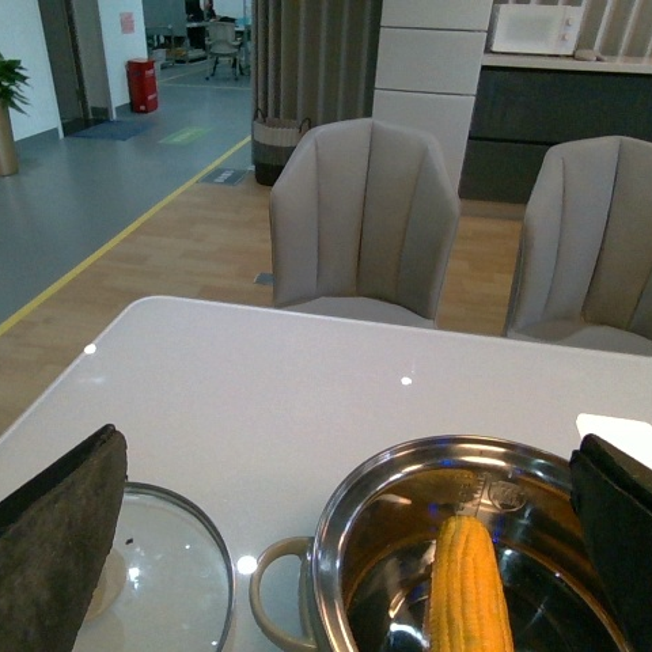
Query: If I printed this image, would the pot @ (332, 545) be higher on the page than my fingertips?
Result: No.
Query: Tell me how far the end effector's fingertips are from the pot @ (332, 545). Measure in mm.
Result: Approx. 259 mm.
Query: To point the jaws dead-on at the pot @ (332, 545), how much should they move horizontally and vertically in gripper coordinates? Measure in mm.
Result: 14 mm to the right / 212 mm down.
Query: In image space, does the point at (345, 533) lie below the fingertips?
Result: Yes.
